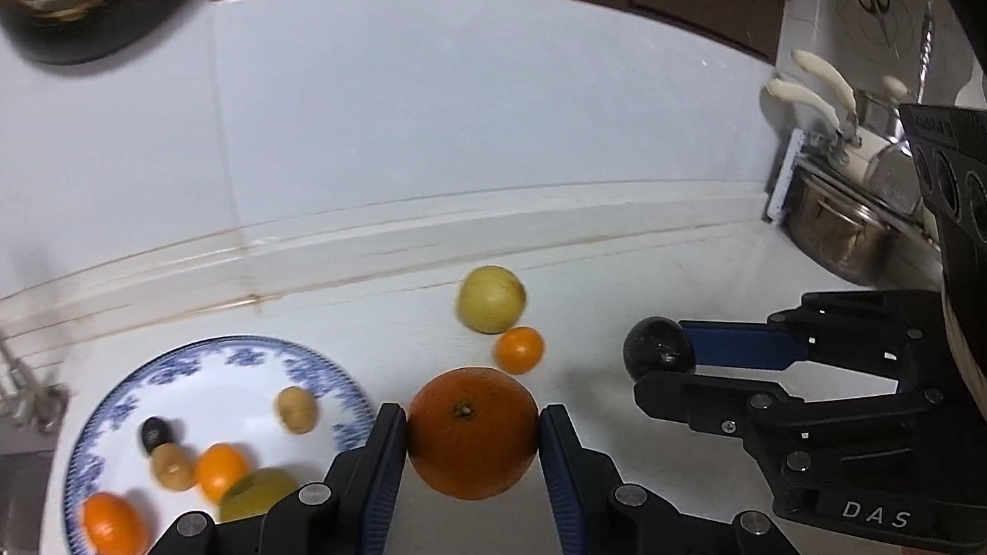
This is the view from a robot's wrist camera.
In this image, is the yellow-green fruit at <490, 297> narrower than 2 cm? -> No.
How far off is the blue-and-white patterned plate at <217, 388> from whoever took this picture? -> 24.7 cm.
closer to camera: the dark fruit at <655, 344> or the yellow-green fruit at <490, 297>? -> The dark fruit.
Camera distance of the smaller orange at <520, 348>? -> 27.4 cm.
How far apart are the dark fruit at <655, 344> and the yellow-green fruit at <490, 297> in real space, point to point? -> 15.5 cm.
